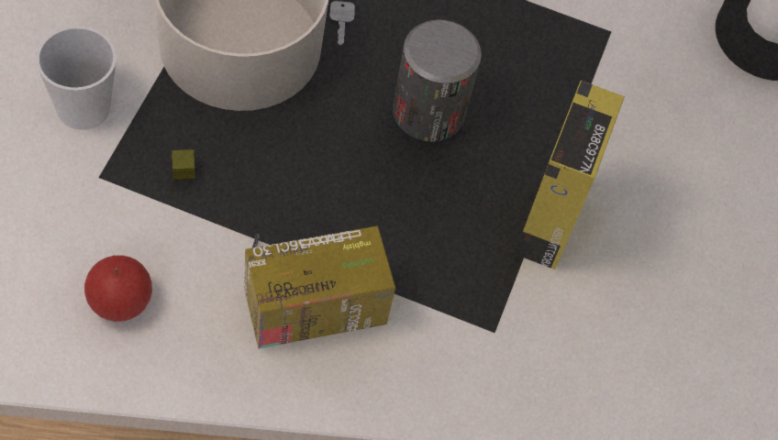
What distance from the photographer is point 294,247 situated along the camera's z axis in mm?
1278

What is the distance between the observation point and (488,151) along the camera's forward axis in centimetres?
144.1

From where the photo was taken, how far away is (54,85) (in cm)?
132.8

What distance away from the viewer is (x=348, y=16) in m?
1.50

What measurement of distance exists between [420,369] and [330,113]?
290 millimetres

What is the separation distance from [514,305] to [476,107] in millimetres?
225

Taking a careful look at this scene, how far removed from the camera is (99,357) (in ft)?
4.23

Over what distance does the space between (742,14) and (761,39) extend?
3.6 cm

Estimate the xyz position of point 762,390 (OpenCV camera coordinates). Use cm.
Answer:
(34.8, 15.9, 134.1)

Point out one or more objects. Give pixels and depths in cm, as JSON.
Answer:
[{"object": "key", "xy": [341, 16], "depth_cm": 150.2}, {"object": "box", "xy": [317, 286], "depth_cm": 126.0}]

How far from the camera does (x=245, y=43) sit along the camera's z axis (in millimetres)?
1471

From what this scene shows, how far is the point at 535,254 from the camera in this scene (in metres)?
1.37

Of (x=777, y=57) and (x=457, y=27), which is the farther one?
(x=777, y=57)

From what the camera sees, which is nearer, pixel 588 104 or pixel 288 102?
pixel 588 104

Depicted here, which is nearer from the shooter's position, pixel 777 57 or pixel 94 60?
pixel 94 60

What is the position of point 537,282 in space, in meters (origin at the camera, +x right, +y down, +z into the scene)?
(0.141, 0.060, 1.373)

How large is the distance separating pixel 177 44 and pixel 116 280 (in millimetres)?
248

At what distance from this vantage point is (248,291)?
4.288 ft
